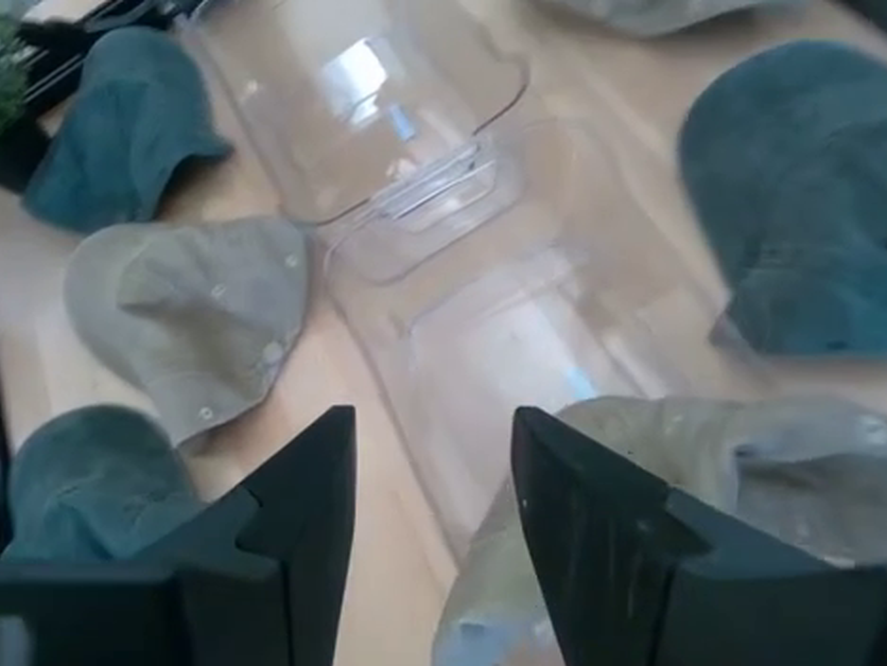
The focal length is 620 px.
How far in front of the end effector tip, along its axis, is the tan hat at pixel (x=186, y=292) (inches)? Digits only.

13.6

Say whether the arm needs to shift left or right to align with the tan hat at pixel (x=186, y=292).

left

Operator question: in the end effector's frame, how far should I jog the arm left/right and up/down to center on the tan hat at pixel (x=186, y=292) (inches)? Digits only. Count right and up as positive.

(-6.4, -2.8)

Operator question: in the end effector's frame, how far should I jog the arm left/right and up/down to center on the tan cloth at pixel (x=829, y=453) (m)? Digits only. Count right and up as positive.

(0.111, -0.032)

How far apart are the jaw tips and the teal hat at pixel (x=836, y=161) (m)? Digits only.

0.335

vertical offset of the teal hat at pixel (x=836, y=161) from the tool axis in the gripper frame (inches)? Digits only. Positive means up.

1.2

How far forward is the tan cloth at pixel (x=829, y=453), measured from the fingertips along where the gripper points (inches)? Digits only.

2.0

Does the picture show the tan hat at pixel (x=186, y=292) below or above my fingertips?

above

